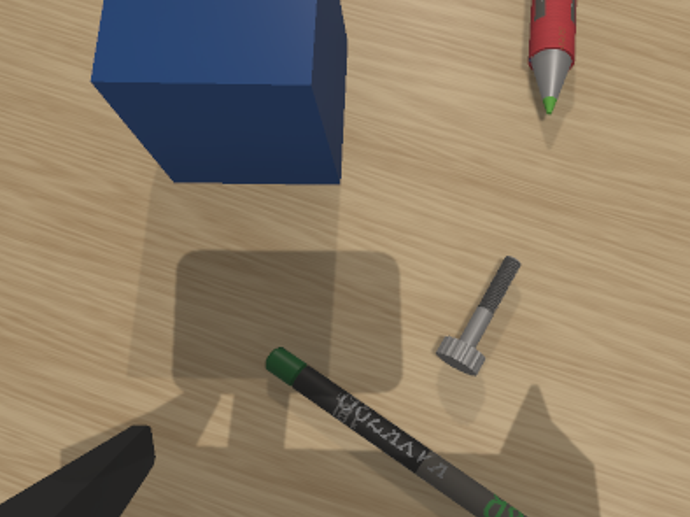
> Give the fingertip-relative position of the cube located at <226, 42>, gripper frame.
left 58 millimetres / up 62 millimetres / forward 97 millimetres
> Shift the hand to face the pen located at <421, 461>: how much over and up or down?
left 7 millimetres / down 51 millimetres
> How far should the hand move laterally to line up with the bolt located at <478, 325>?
right 10 millimetres
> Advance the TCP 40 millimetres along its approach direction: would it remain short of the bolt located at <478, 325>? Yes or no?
yes
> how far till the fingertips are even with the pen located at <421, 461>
76 millimetres
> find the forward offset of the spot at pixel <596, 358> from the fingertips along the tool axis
103 millimetres
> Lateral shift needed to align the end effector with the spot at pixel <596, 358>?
right 48 millimetres
